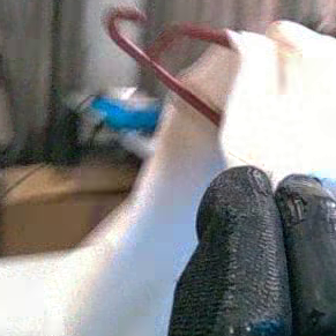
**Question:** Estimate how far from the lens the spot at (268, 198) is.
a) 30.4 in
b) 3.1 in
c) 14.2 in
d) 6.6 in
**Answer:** b) 3.1 in

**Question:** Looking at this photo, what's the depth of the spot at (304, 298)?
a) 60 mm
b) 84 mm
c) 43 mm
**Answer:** a) 60 mm

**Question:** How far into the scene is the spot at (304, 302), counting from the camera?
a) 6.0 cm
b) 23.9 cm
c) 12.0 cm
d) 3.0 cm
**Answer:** a) 6.0 cm

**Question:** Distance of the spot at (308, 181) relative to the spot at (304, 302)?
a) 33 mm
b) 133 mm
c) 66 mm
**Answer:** a) 33 mm

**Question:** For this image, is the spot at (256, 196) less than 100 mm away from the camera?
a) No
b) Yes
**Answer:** b) Yes

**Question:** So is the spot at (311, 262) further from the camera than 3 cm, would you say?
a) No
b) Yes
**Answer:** b) Yes

